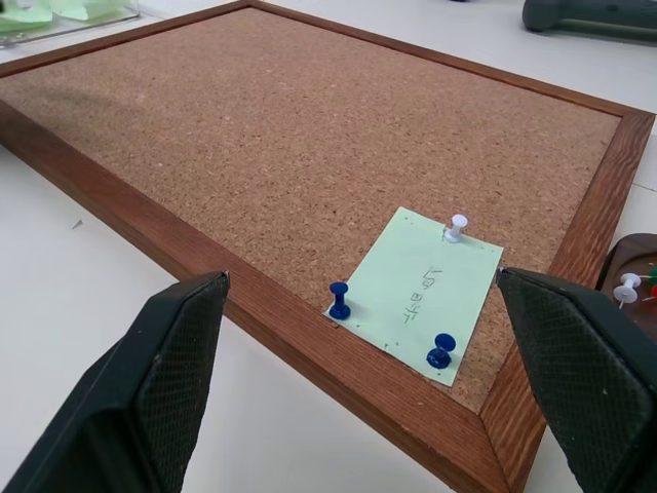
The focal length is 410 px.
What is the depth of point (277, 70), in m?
0.306
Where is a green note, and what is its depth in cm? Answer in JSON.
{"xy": [423, 294], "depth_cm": 15.9}
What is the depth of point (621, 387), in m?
0.061
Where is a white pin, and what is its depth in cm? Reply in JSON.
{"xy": [456, 225], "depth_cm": 17.3}
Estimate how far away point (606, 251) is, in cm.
17.7
